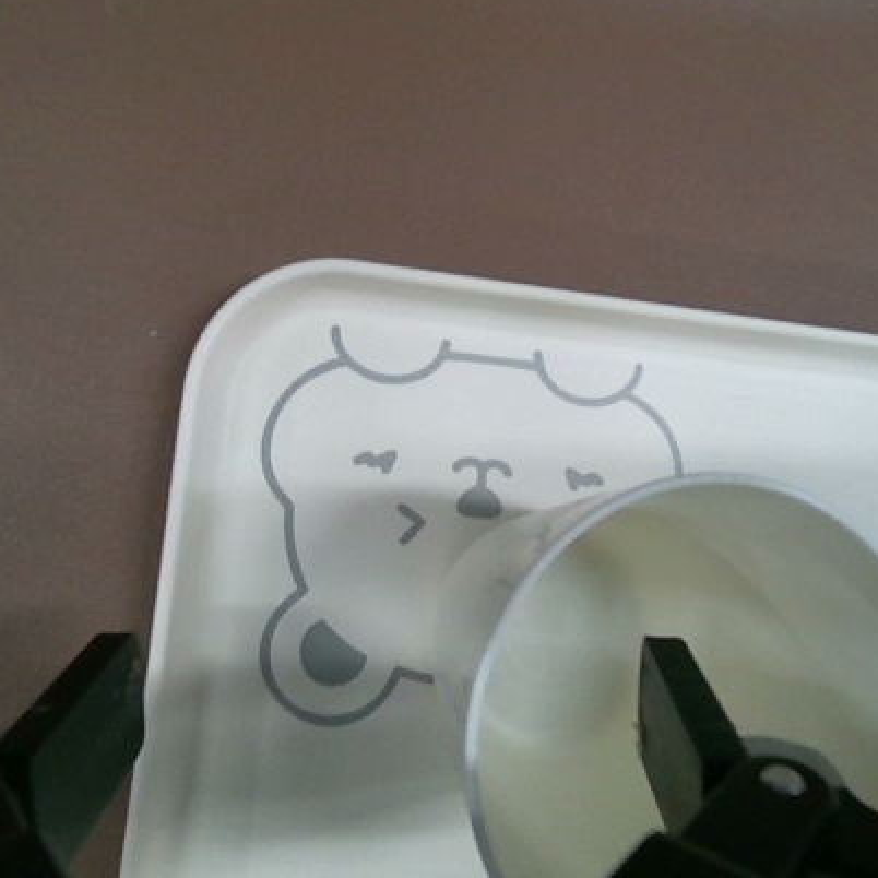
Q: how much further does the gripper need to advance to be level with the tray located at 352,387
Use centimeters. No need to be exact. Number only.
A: 4
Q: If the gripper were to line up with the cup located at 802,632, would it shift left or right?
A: right
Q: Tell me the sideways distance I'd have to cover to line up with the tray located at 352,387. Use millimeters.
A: left: 11
